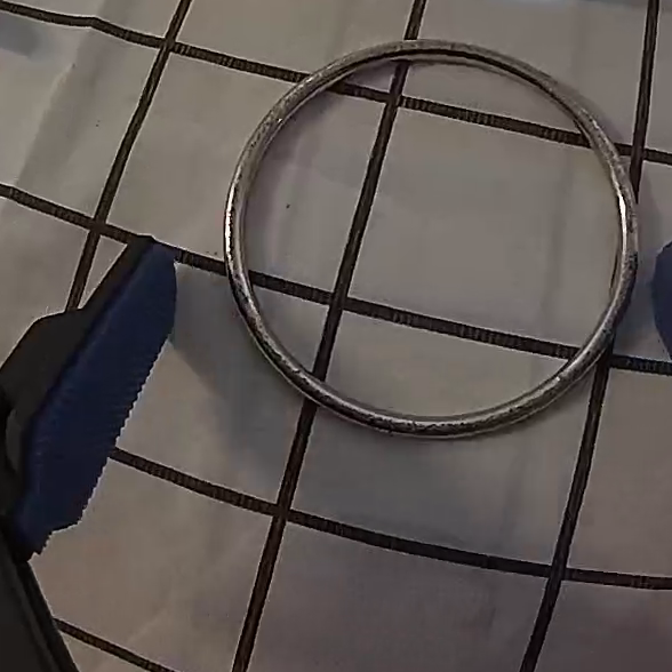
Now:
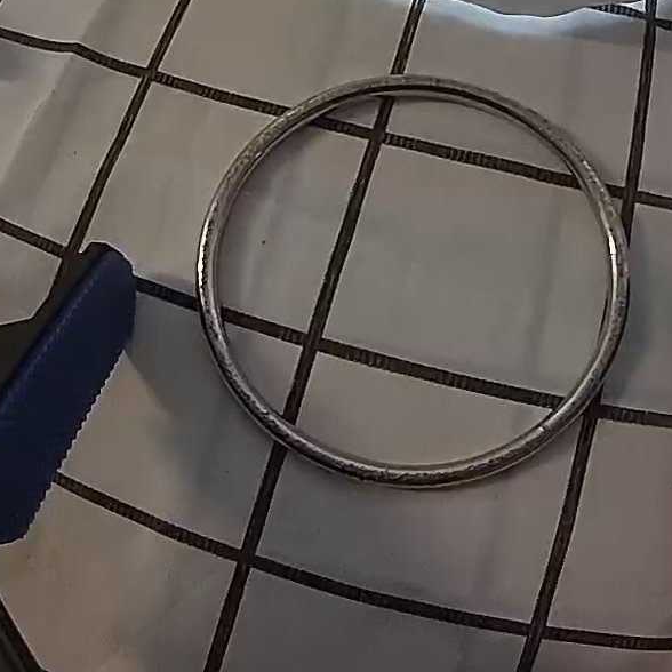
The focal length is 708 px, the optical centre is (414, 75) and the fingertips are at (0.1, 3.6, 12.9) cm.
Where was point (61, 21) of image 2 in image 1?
out of view
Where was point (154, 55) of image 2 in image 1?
[171, 26]
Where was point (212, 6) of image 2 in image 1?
out of view
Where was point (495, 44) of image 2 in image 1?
[505, 7]
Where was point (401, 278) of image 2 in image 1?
[422, 236]
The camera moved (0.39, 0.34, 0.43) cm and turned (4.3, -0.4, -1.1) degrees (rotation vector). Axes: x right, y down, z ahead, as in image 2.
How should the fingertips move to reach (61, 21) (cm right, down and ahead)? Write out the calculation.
Match in image 1: out of view, so can't triangulate
Depth by eye ~ 14.0 cm
Right of the camera ~ -7.7 cm
Down from the camera ~ -1.2 cm
Offset = (right, down, depth) - fingertips = (-7.7, -1.2, 14.0) - (0.1, 3.6, 12.9) = (-7.8, -4.8, 1.1) cm
Between the fingers? no
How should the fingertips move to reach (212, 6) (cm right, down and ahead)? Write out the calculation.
Match in image 1: out of view, so can't triangulate
Depth by eye ~ 14.2 cm
Right of the camera = (x - centre x) * depth / focal length = (212 - 414) * 14.2 / 708 = -4.1 cm
Down from the camera = (y - centre y) * depth / focal length = (6 - 75) * 14.2 / 708 = -1.4 cm
Offset = (right, down, depth) - fingertips = (-4.1, -1.4, 14.2) - (0.1, 3.6, 12.9) = (-4.2, -5.0, 1.3) cm
Between the fingers? no
